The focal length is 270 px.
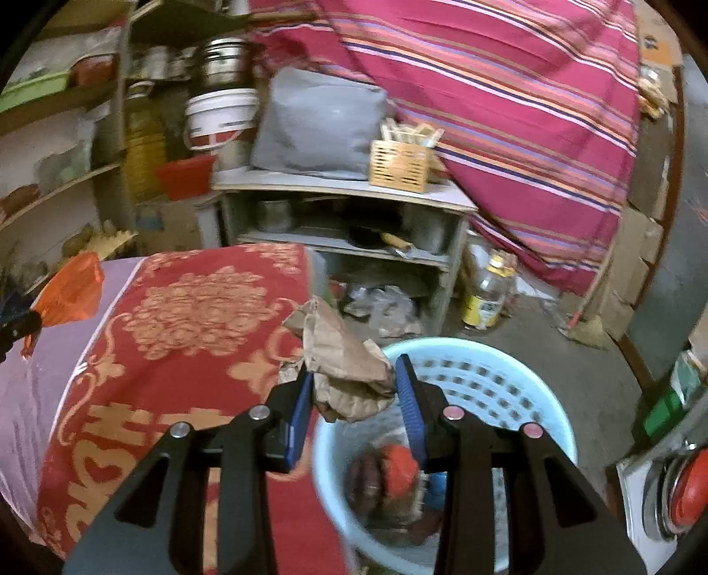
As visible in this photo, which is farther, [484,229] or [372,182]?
[484,229]

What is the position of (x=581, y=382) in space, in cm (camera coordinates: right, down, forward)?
(95.9, 39.2, 80.5)

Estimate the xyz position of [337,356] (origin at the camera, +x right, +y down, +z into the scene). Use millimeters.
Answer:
(-7, 26, 104)

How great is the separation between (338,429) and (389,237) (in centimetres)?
56.9

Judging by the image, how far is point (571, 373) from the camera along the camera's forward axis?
852 mm

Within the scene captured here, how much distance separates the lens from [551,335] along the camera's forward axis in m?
1.056

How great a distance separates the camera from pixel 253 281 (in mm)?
399

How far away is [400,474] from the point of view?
279mm

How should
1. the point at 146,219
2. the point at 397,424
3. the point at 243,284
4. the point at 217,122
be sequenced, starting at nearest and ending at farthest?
1. the point at 397,424
2. the point at 243,284
3. the point at 146,219
4. the point at 217,122

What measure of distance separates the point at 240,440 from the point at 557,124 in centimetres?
128.3

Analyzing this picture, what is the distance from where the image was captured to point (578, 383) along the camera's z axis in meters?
0.804

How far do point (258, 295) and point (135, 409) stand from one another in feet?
0.750

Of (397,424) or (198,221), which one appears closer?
(397,424)

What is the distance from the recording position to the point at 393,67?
2.422 ft

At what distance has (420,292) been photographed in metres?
1.020

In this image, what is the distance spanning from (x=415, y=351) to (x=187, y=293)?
34.1 centimetres

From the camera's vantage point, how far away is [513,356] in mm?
949

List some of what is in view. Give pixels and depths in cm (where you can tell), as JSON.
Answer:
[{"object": "pale blue basket", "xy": [548, 399], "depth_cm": 22.1}, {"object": "floor", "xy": [588, 375]}]
